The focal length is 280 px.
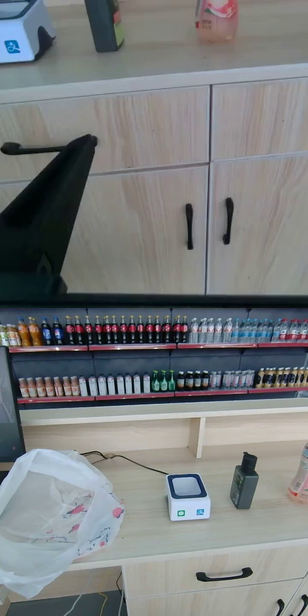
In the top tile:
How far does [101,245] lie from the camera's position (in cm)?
58.0

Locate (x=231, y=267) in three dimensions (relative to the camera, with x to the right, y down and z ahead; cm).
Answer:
(18.6, 27.3, 66.3)

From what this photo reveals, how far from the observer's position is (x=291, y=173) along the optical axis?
0.456m

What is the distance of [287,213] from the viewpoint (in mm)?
534

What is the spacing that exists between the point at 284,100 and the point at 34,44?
0.359m

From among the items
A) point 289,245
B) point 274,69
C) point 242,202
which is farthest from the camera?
point 289,245

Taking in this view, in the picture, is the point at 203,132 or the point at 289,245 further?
the point at 289,245

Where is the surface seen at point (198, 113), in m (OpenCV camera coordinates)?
(0.060, -0.054, 0.374)

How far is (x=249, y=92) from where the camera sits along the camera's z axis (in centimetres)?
35.4

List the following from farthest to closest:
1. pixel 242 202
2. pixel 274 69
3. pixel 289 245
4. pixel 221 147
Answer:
pixel 289 245
pixel 242 202
pixel 221 147
pixel 274 69

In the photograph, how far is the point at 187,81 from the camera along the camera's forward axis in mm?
347

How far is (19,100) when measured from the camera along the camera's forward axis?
36.5 cm

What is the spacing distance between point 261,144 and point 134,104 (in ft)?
0.646

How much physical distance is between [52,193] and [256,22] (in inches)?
19.10

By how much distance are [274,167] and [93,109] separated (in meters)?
0.294

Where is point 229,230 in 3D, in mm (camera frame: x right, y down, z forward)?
(148, 149, 538)

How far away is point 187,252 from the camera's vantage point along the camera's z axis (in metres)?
0.608

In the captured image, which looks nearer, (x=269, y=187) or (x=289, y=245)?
(x=269, y=187)

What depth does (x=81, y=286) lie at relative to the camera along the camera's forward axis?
0.691 m

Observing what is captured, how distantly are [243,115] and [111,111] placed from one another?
176 millimetres

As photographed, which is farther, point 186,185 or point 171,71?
point 186,185

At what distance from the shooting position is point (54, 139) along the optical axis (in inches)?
15.88

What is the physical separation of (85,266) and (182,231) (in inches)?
9.24
